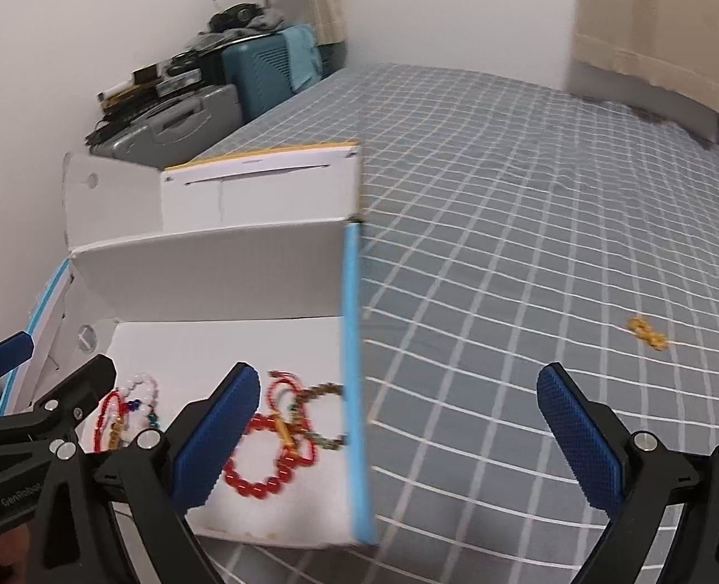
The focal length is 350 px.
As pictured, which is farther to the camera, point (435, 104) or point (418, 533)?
point (435, 104)

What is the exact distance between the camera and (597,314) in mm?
324

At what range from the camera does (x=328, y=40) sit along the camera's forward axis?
0.99 meters

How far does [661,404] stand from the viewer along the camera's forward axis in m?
0.23

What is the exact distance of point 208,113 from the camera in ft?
2.66

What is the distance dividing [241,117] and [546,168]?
86.6 centimetres

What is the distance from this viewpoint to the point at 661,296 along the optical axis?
1.066ft

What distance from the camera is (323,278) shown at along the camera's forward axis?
317mm

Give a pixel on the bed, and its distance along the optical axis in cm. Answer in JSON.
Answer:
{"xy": [533, 221], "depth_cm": 46.1}

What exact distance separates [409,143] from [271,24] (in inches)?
28.19

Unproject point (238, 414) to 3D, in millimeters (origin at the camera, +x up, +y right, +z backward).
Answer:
(-38, -38, -98)

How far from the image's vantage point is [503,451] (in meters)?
0.24

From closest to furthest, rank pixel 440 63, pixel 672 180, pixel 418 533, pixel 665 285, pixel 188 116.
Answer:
pixel 418 533 → pixel 665 285 → pixel 672 180 → pixel 188 116 → pixel 440 63

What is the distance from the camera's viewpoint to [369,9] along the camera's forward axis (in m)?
0.95

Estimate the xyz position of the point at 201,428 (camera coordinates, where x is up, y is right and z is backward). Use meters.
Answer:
(-0.035, -0.042, -0.078)

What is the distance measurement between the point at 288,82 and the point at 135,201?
811 millimetres

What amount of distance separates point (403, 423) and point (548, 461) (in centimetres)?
12.8

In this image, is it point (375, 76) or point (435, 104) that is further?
point (375, 76)
